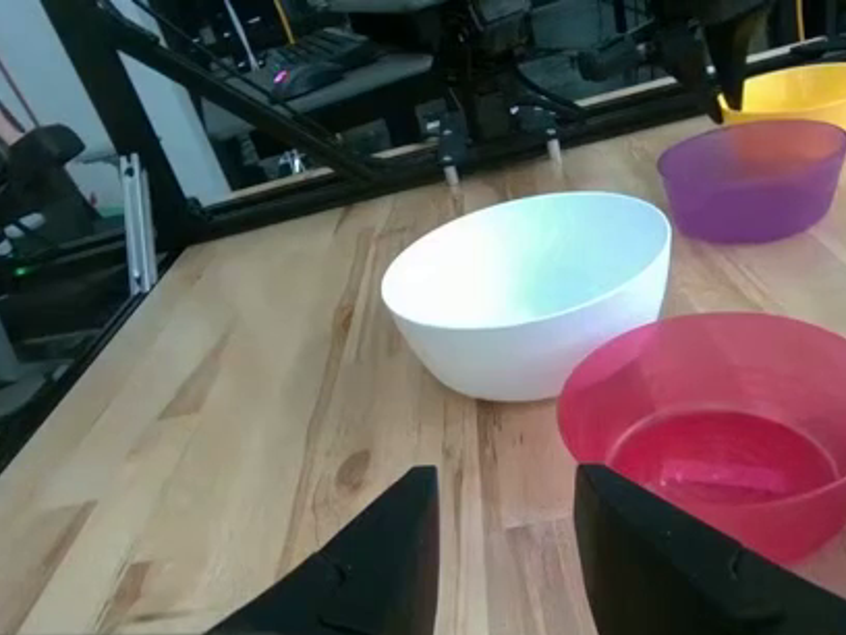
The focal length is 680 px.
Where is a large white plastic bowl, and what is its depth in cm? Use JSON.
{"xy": [533, 279], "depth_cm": 43.0}
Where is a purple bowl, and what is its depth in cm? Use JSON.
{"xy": [751, 175], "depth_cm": 43.2}
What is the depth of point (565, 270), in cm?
42.0
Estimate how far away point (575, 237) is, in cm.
41.3
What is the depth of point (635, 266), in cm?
37.3
